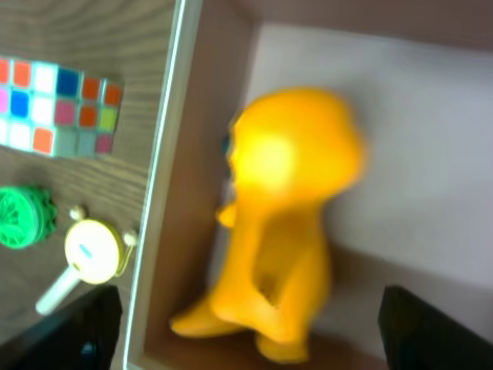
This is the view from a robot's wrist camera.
Q1. Where should a robot be, right or left of the green round toy at (20, 211), to pull it away from the side edge of the picture it's nearest?
A1. right

Q2. Is a rightward move in the image the correct choice for getting from the colourful cube at (55, 103) to the orange dinosaur toy at (297, 158)?
A2. yes

Q3. Is the green round toy at (20, 211)'s center x pixel coordinate greater than the orange dinosaur toy at (297, 158)'s?
A3. no

Q4. If this image is rotated 90 degrees clockwise, would the colourful cube at (55, 103) end up above or below the gripper?
A4. above

